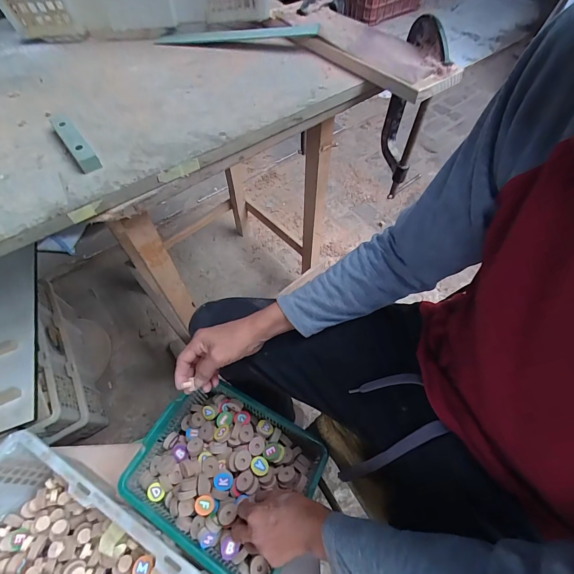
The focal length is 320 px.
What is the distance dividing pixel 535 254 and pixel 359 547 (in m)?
0.351

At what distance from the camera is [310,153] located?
27.66 inches

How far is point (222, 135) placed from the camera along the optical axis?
1.308ft

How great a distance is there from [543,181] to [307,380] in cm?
35.5

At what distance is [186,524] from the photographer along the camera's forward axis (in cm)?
51.2

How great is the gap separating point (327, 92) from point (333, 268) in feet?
0.811

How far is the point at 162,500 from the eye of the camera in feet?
1.772

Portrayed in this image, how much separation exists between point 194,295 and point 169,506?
2.384ft

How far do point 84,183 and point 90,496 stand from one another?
41.8cm

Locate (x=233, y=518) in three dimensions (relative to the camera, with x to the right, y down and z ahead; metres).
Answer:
(-0.084, 0.363, 0.503)

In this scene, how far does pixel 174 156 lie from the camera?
379 mm

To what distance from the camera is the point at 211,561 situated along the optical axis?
470 millimetres

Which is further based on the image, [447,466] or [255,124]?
[255,124]

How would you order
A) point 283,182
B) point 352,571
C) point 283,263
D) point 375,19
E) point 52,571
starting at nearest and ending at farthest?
point 352,571
point 52,571
point 283,263
point 283,182
point 375,19

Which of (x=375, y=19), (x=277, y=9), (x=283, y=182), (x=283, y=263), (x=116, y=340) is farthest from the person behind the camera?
(x=375, y=19)

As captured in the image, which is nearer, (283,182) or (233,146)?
(233,146)

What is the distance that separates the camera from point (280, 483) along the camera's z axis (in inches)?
21.56

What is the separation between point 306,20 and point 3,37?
0.526m

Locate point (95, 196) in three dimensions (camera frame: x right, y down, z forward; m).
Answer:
(-0.203, -0.096, 0.340)

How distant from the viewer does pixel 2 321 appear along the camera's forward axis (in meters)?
0.748

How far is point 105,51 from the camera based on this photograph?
52.7 centimetres

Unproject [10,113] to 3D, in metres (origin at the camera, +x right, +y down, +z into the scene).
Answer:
(-0.366, -0.230, 0.424)
